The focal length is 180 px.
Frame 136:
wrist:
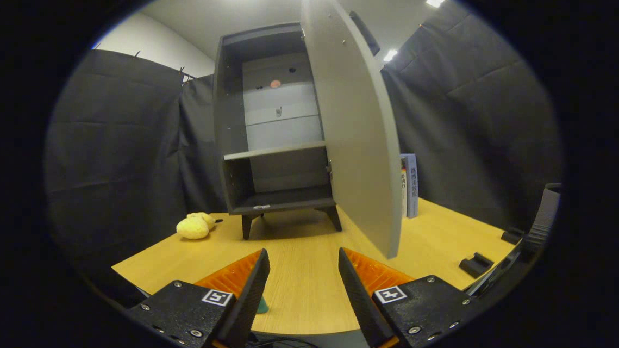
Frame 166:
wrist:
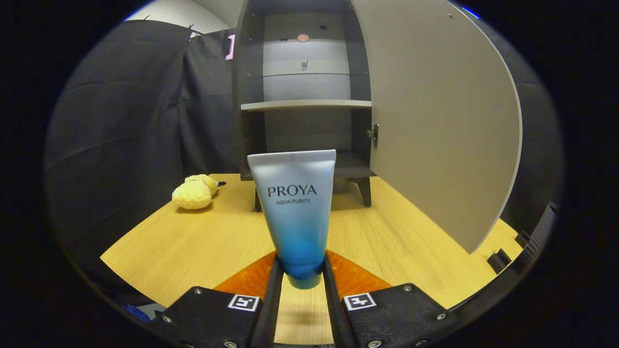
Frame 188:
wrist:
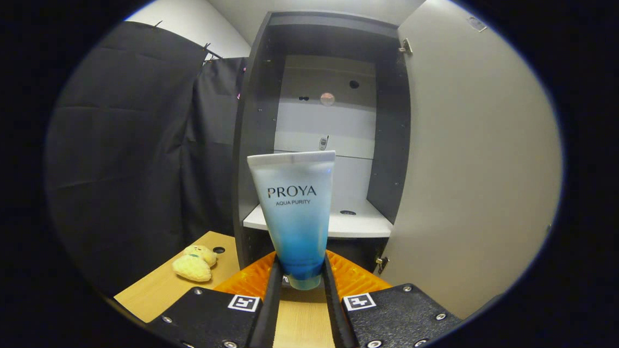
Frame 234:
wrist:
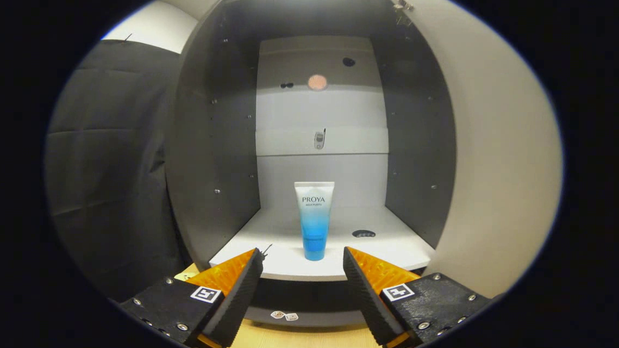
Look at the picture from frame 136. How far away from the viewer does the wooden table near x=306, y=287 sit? ~11.1 in
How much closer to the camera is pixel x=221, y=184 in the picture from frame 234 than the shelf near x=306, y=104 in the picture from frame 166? 4.1 in
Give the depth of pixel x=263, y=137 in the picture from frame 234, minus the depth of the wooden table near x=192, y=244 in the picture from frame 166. 5.0 in
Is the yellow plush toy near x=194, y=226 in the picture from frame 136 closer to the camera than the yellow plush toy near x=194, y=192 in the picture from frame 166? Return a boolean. false
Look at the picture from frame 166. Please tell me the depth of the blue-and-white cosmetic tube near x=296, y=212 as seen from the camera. ~3.8 in
